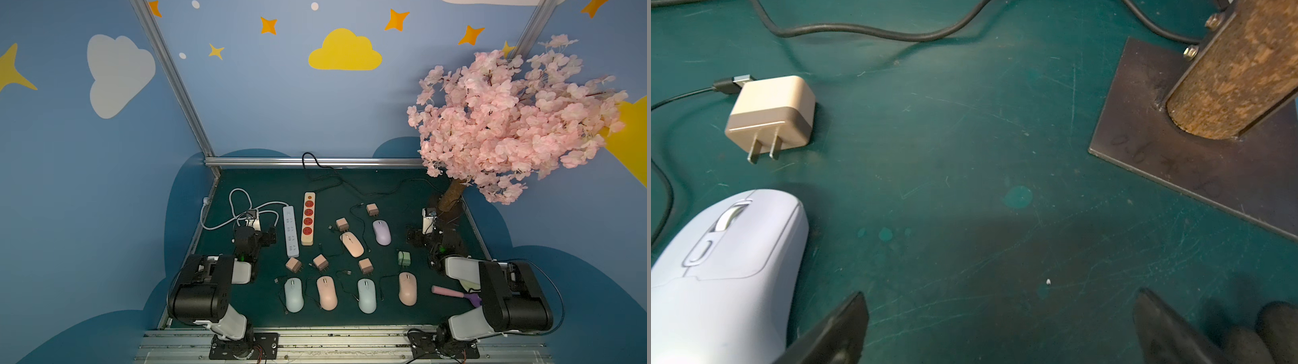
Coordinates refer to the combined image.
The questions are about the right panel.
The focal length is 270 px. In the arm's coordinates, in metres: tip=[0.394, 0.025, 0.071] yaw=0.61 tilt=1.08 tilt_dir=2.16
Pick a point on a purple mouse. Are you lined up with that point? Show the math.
Purple mouse: at (715, 286)
Spot straight below the gripper: (990, 332)
Gap right in the image: about -0.128 m
Gap up in the image: about 0.013 m
Image right, in the arm's axes = (cos(yaw), sin(yaw)) = (cos(0.61), sin(0.61)) = (0.820, 0.573)
Image up, in the arm's axes = (-sin(yaw), cos(yaw)) = (-0.573, 0.820)
Move = gap right * image right + gap up * image up = -0.128 * (0.820, 0.573) + 0.013 * (-0.573, 0.820) = (-0.112, -0.063) m
Target = tip + move = (0.394, 0.025) + (-0.112, -0.063) = (0.282, -0.038) m
Distance to move = sqrt((-0.112)^2 + (-0.063)^2) = 0.129 m
Lined up (within 0.02 m)? 0.129 >= 0.02, so no
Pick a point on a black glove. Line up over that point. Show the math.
Black glove: at (1296, 347)
Spot straight below the gripper: (990, 332)
Gap right in the image: about 0.147 m
Gap up in the image: about -0.006 m
Image right, in the arm's axes = (cos(yaw), sin(yaw)) = (cos(0.61), sin(0.61)) = (0.820, 0.573)
Image up, in the arm's axes = (-sin(yaw), cos(yaw)) = (-0.573, 0.820)
Move = gap right * image right + gap up * image up = 0.147 * (0.820, 0.573) + (-0.006) * (-0.573, 0.820) = (0.124, 0.079) m
Target = tip + move = (0.394, 0.025) + (0.124, 0.079) = (0.518, 0.104) m
Distance to move = sqrt(0.124^2 + 0.079^2) = 0.147 m
Lined up to begin with (within 0.02 m)? 0.147 >= 0.02, so no
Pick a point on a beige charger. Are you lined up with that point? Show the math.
Beige charger: at (771, 115)
Spot straight below the gripper: (990, 332)
Gap right in the image: about -0.151 m
Gap up in the image: about 0.113 m
Image right, in the arm's axes = (cos(yaw), sin(yaw)) = (cos(0.61), sin(0.61)) = (0.820, 0.573)
Image up, in the arm's axes = (-sin(yaw), cos(yaw)) = (-0.573, 0.820)
Move = gap right * image right + gap up * image up = -0.151 * (0.820, 0.573) + 0.113 * (-0.573, 0.820) = (-0.189, 0.006) m
Target = tip + move = (0.394, 0.025) + (-0.189, 0.006) = (0.205, 0.031) m
Distance to move = sqrt((-0.189)^2 + 0.006^2) = 0.189 m
Lined up (within 0.02 m)? 0.189 >= 0.02, so no
